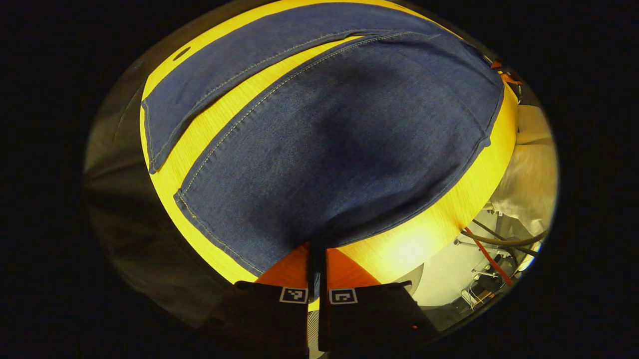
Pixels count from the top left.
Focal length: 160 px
the yellow wood-grain desk at (435, 234) depth estimate: 13.7 centimeters.
spatial distance the yellow wood-grain desk at (435, 234) to the spot at pixel (310, 227): 14.1 centimeters.
the spot at pixel (204, 154) camera depth: 14.1 centimeters.
the spot at pixel (290, 237) camera distance: 14.3 centimeters.
the spot at pixel (422, 244) z distance from camera: 13.9 centimeters.
measured distance the spot at pixel (271, 111) to the spot at pixel (204, 154): 9.1 centimeters.
depth to the spot at pixel (276, 202): 14.0 centimeters.
the spot at pixel (283, 191) observed depth: 13.9 centimeters.
